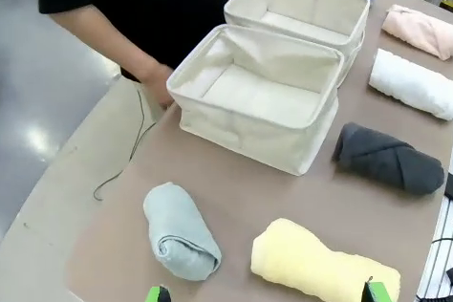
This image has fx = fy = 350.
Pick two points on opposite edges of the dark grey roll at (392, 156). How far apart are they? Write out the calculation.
Physical size ≈ 8.4 cm
Edge pixels: (383, 183), (398, 139)
Size in the image = √((398 − 383)² + (183 − 139)²) = 46 px
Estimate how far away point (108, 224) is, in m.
0.608
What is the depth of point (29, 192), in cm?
166.4
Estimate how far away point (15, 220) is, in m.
1.587
